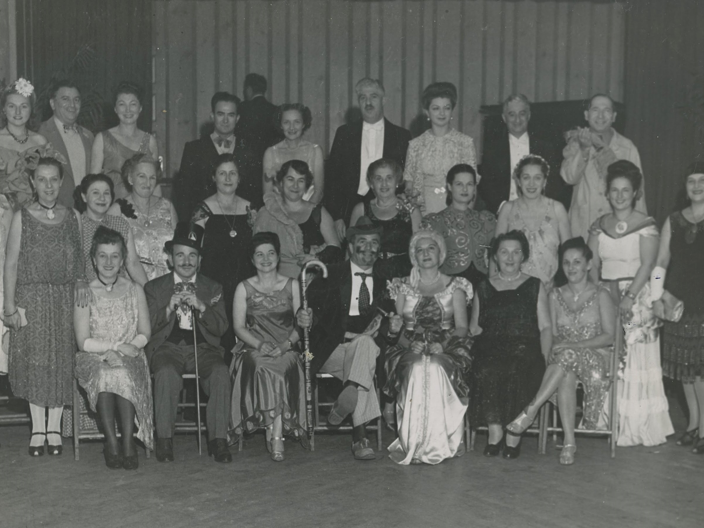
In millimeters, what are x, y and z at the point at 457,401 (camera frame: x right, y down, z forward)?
(608, 795, 5473)

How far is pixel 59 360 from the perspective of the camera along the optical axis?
18.0ft

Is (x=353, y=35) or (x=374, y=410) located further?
(x=353, y=35)

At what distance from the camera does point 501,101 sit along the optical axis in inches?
354

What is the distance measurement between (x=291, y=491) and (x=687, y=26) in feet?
17.8

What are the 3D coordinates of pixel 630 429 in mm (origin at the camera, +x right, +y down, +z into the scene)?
(1673, 996, 5717)

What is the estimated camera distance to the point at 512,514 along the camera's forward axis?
4357mm

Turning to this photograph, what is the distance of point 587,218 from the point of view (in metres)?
6.38

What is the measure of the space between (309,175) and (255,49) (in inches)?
119

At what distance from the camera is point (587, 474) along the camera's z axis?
5.06 meters

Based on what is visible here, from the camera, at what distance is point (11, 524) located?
4196mm

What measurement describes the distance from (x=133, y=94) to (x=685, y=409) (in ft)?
14.4

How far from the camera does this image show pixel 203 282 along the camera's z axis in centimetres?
574

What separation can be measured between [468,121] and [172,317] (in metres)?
4.37

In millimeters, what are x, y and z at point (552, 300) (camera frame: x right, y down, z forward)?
(1212, 223, 5750)

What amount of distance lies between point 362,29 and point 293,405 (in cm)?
458

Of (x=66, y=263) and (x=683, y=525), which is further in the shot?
(x=66, y=263)

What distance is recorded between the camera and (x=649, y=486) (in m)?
4.85

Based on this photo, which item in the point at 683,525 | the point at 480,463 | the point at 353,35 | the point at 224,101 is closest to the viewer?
the point at 683,525

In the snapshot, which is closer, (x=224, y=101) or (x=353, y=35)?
(x=224, y=101)

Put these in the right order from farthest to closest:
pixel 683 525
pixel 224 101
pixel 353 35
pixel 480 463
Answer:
pixel 353 35
pixel 224 101
pixel 480 463
pixel 683 525

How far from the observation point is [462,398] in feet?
18.0

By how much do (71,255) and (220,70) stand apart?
370 centimetres
